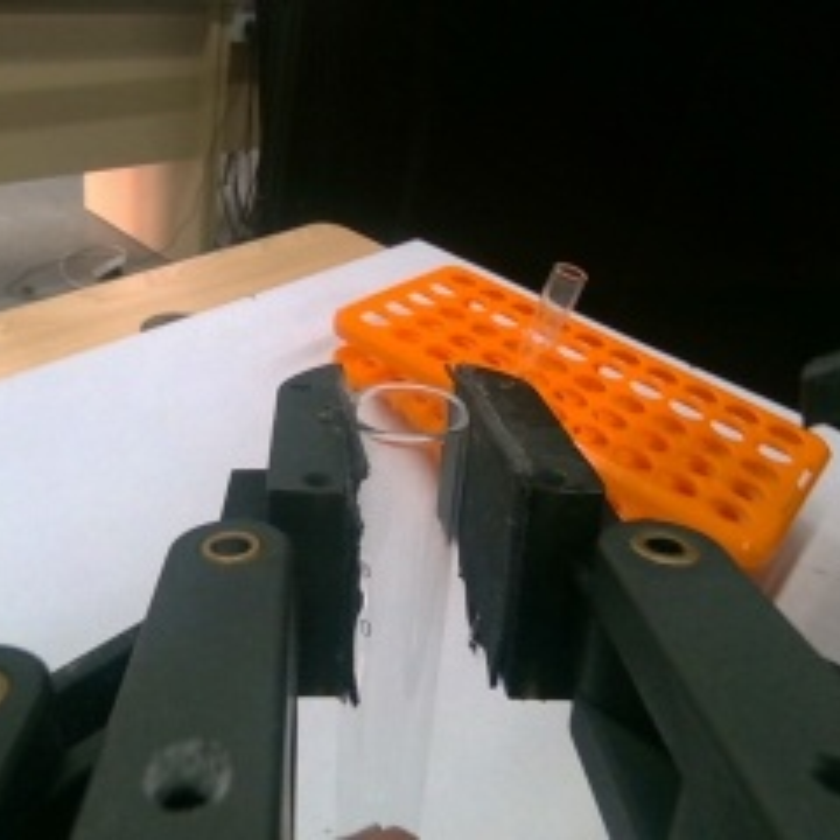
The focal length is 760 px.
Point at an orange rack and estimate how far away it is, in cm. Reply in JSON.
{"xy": [705, 463], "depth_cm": 35.4}
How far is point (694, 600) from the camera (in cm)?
6.5
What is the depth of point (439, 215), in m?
1.414
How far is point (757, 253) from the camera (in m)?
1.028
